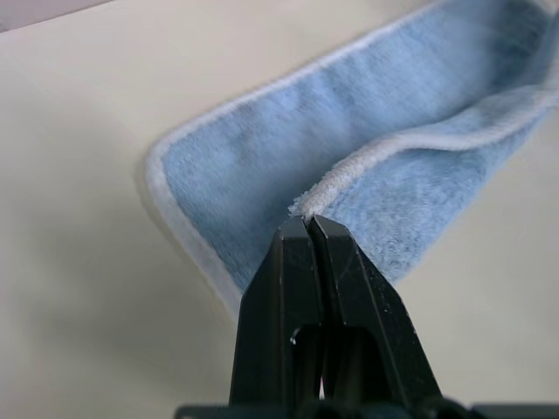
Prompt: Please estimate how far point x=139, y=219 lies from point x=349, y=113. (Unit: inches)
Response: 5.3

Prompt: Which is nearer to us in this shot, point x=349, y=105 or point x=139, y=219?
Response: point x=139, y=219

Prompt: Could you check which is nearer to the camera, point x=335, y=232 or point x=441, y=93?
Response: point x=335, y=232

Prompt: So how far away from us is point x=245, y=89 in this picture? (Unit: inches)
Response: 8.0

Prompt: Which lies at the greater depth: point x=201, y=157 or point x=349, y=113?
Response: point x=349, y=113

Prompt: Tell me the distance between point x=441, y=93 and point x=349, y=105. (Unit: inches)
Response: 3.1

